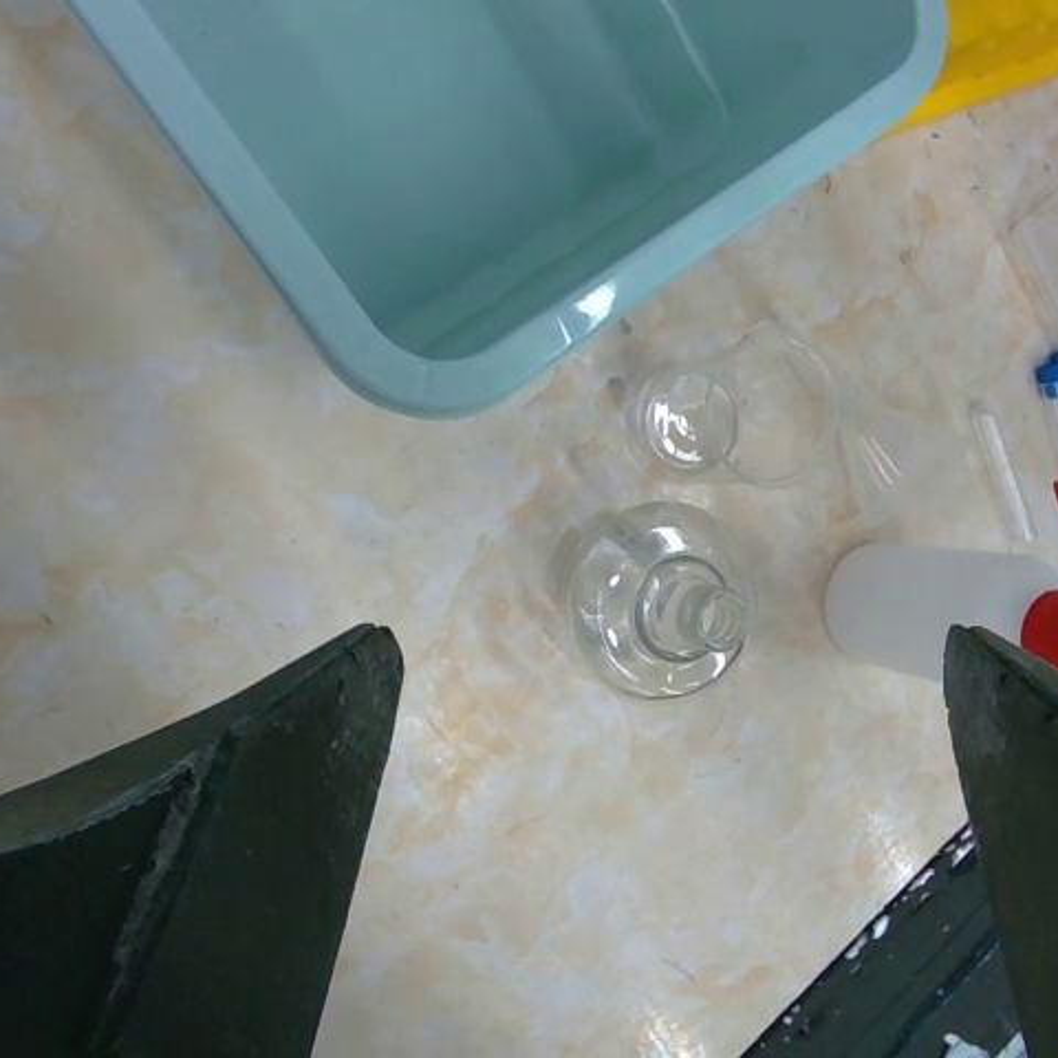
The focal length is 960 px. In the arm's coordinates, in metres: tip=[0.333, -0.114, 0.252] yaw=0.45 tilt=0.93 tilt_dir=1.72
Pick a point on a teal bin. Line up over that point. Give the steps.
Teal bin: at (474, 164)
Spot straight below the gripper: (437, 580)
Gap right in the picture: about 0.012 m
Gap up in the picture: about 0.163 m
Picture right, in the arm's axes = (cos(yaw), sin(yaw)) = (cos(0.45), sin(0.45)) = (0.900, 0.435)
Picture up, in the arm's axes = (-sin(yaw), cos(yaw)) = (-0.435, 0.900)
Move = gap right * picture right + gap up * picture up = 0.012 * (0.900, 0.435) + 0.163 * (-0.435, 0.900) = (-0.060, 0.152) m
Target = tip + move = (0.333, -0.114) + (-0.060, 0.152) = (0.273, 0.038) m
Length of the move = sqrt((-0.060)^2 + 0.152^2) = 0.163 m
Already lined up (within 0.02 m)? 0.163 >= 0.02, so no
